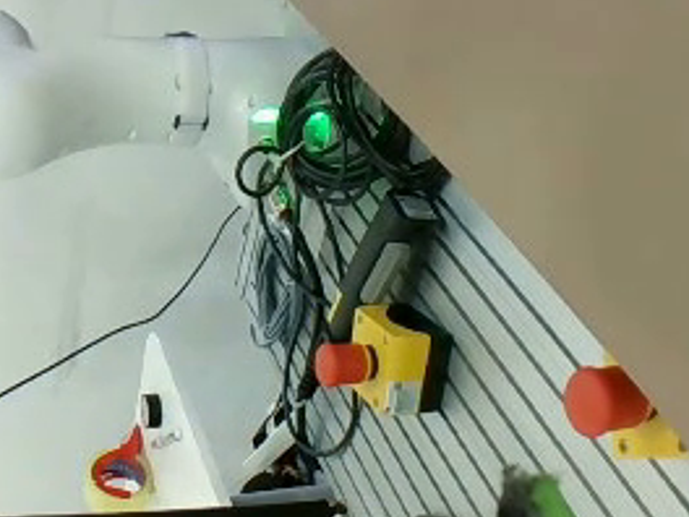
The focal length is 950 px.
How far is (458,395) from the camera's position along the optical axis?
792 mm

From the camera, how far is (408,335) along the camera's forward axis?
0.787 metres

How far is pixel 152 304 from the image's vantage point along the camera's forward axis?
4.631 ft

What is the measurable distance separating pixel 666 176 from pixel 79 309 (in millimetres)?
1088

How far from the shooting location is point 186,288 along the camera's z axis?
1.411 meters

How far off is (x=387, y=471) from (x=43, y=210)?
0.643 metres

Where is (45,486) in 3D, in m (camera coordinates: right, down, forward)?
(-0.517, 0.400, 1.567)

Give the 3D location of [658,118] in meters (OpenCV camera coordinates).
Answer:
(0.158, -0.069, 0.454)

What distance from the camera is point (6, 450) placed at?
1497 millimetres

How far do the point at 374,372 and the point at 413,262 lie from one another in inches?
4.14

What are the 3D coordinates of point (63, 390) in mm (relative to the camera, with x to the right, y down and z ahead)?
(-447, 212, 1463)

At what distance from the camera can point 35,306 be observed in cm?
135.2

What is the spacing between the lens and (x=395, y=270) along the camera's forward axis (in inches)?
32.44

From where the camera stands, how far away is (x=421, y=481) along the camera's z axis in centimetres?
85.2

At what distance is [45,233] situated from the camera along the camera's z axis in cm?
129.2
